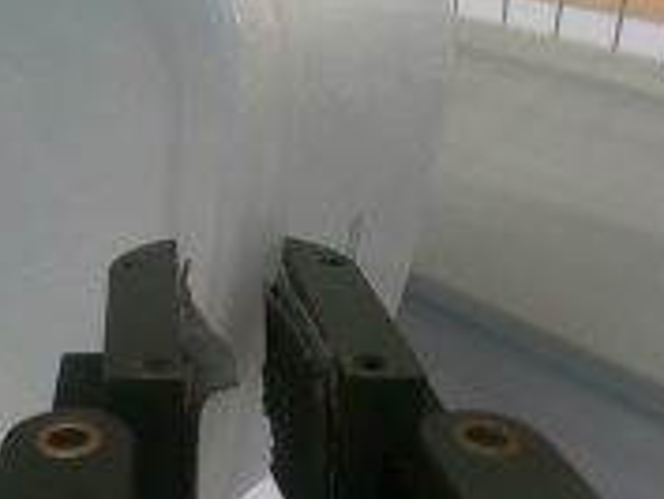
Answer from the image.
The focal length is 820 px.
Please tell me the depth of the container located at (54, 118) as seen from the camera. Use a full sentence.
The camera depth at the container located at (54, 118) is 5 inches.
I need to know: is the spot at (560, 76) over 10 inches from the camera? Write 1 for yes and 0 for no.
1
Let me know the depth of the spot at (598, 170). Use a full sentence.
In camera coordinates, the spot at (598, 170) has a depth of 13 inches.
